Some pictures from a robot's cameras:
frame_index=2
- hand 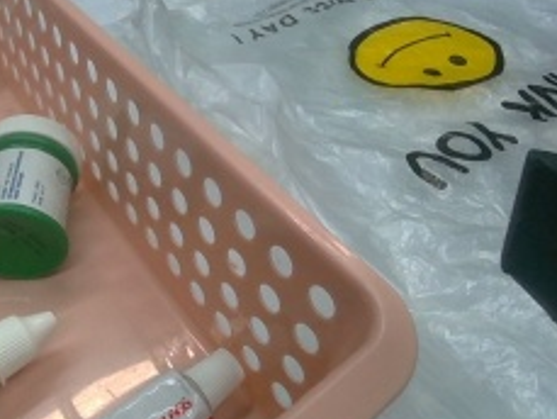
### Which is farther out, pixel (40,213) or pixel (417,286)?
Pixel (417,286)

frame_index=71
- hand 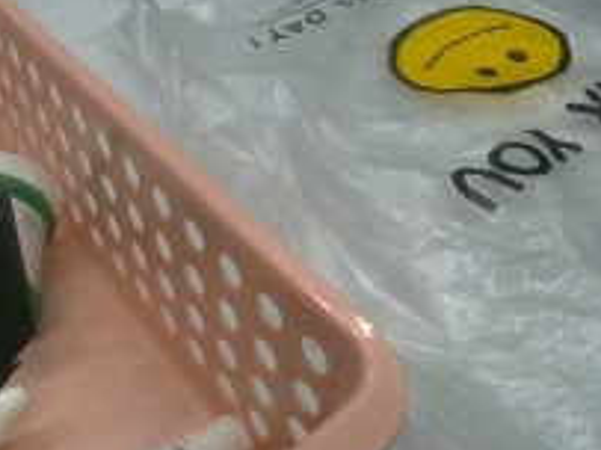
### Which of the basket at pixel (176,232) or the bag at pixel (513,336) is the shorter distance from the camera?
The basket

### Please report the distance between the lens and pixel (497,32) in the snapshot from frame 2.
~39.8 centimeters

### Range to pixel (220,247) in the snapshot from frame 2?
~15.8 centimeters

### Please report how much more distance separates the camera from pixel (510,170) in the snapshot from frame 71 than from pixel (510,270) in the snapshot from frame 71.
~4.3 centimeters

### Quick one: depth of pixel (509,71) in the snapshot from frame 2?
~35.8 centimeters

